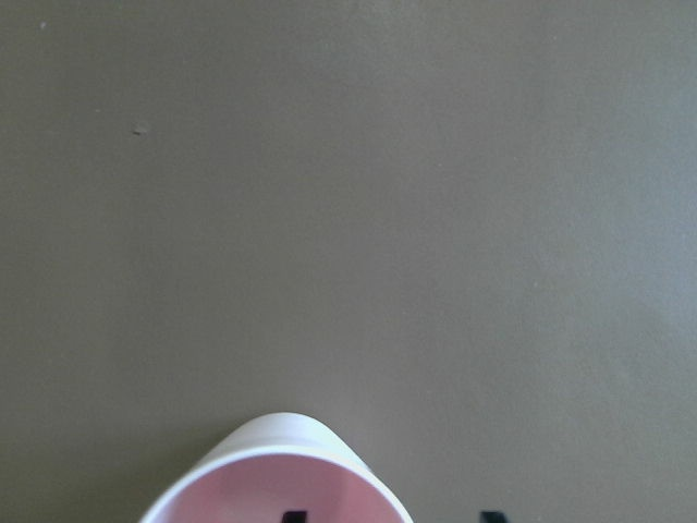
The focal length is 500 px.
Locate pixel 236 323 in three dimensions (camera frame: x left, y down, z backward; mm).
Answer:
(46, 26, -205)

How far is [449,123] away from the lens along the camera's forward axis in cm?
22.1

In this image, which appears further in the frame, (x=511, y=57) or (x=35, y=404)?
(x=511, y=57)

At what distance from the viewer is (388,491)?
0.204 metres

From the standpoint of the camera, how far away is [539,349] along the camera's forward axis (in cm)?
21.9

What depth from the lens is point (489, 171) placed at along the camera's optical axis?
222mm

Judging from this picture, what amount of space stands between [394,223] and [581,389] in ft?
0.357

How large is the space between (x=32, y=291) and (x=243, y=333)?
0.084 m

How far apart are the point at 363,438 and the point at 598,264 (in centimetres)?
12.8

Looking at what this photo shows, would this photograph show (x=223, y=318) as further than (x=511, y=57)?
No

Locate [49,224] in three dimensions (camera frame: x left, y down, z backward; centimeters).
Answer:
(11.9, -1.4, -20.0)

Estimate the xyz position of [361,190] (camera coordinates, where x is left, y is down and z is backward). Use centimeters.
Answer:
(-0.5, -3.0, -21.5)

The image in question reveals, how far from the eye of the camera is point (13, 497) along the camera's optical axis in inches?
7.53

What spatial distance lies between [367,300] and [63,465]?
13.5 cm

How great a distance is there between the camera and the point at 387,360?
21.1 cm

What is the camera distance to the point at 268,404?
204mm

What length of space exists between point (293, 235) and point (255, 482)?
3.93 inches

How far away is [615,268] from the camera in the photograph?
225 mm

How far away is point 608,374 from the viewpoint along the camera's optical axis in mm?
221

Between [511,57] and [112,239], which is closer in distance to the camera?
[112,239]

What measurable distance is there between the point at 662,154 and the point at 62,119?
0.859 feet
